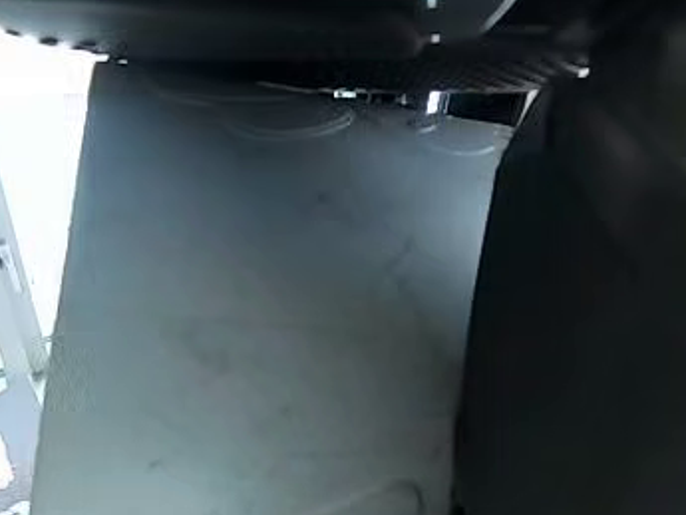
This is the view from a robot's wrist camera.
camera range to the spot at pixel (199, 450) (metres):
0.068
d(the spot at pixel (187, 380), the spot at pixel (203, 424)) (metres):
0.005
true distance the spot at pixel (259, 496) to the spot at pixel (480, 390) (metres):
0.028
estimated 3D distance, the spot at pixel (100, 291) to the spot at pixel (263, 44) (metres):
0.033
the spot at pixel (263, 44) depth (metres):
0.059
depth to the spot at pixel (259, 496) (metres):
0.069
estimated depth of the spot at pixel (203, 424) (metres):
0.068
sensor-to-spot at pixel (480, 390) distance (metres):
0.065
